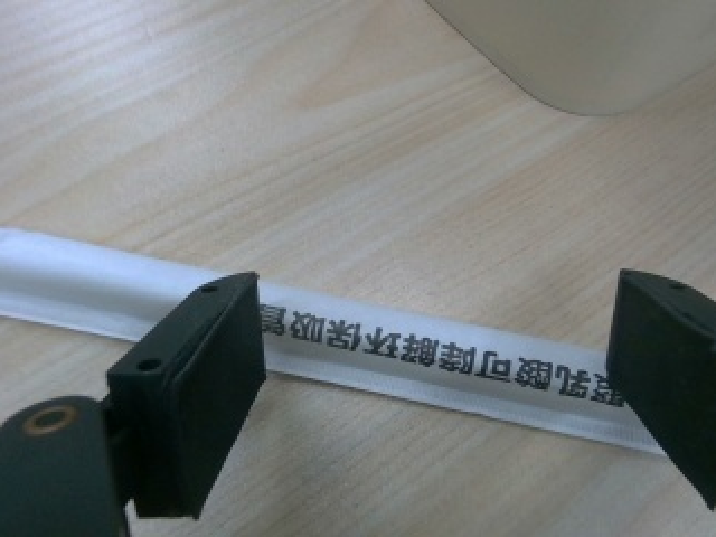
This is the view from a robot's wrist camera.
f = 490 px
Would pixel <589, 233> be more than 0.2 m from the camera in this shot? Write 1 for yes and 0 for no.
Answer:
0
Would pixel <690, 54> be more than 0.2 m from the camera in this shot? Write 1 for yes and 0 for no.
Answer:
0
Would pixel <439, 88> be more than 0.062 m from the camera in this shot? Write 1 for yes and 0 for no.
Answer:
1
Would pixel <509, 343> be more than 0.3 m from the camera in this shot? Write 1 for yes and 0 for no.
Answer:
0
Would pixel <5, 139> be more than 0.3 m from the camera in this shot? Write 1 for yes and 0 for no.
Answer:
0
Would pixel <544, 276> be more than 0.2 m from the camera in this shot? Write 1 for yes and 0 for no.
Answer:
0
